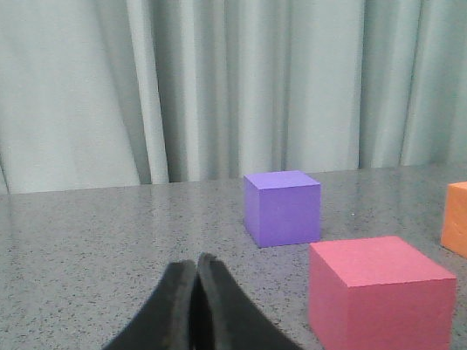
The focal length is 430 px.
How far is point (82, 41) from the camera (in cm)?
59.9
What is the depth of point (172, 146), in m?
0.67
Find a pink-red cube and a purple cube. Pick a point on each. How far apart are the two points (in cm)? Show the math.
Pink-red cube: at (381, 302), depth ≈ 22.8 cm
Purple cube: at (283, 207), depth ≈ 40.8 cm
Offset in the image plane ≈ 4.5 cm
Depth offset = 40.8 − 22.8 = 18.0 cm
Distance = √(offset in the image plane² + depth offset²) = √(4.5² + 18.0²) = 18.6 cm
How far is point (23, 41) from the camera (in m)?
0.60
